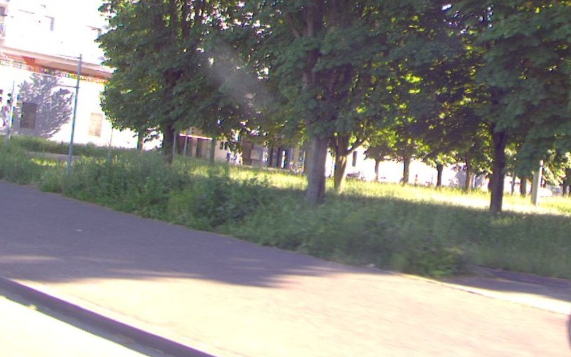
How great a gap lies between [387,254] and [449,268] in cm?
111

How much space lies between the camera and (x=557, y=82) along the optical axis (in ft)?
51.2

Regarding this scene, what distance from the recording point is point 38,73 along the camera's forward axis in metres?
65.6

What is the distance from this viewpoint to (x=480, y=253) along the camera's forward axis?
1254 cm

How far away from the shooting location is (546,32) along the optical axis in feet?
49.5

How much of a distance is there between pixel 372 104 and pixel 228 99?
5065 millimetres

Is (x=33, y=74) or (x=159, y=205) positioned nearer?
(x=159, y=205)

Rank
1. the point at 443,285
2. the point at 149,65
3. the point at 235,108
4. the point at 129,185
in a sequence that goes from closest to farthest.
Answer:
the point at 443,285 → the point at 129,185 → the point at 235,108 → the point at 149,65

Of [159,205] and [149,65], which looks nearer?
[159,205]

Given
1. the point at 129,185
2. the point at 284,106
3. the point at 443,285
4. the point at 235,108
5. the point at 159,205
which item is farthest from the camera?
the point at 235,108

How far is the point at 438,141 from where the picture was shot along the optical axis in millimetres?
24503

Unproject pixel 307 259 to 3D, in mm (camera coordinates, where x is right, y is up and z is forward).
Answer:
(326, -1079, 9468)

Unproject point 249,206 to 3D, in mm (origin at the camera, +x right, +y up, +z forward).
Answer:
(-598, -479, 12137)

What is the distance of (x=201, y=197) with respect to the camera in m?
12.6

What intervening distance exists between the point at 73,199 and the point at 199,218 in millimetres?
3899

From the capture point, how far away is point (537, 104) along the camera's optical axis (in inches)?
589

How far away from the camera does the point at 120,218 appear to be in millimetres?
12066

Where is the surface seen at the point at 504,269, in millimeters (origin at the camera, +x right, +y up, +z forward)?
(4013, -1617, 11929)

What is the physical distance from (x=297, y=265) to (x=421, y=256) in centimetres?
196

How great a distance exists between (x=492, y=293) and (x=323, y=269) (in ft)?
7.16

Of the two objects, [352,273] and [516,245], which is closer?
[352,273]

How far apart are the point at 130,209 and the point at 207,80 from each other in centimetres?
1050

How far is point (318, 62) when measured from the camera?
688 inches
